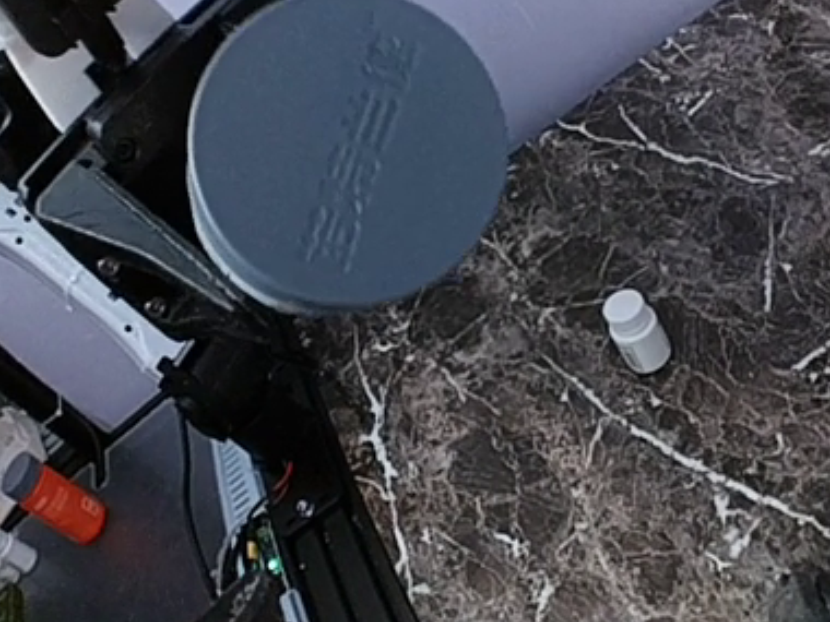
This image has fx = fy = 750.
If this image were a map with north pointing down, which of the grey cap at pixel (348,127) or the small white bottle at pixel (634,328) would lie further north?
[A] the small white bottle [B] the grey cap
[A]
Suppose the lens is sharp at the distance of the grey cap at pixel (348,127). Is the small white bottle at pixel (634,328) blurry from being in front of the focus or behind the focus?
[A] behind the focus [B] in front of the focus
[A]
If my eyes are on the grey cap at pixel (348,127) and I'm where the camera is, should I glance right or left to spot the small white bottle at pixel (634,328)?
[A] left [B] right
[B]
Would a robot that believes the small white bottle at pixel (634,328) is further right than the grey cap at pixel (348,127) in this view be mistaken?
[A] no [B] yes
[A]
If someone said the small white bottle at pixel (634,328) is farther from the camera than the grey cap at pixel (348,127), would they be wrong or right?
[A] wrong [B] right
[B]
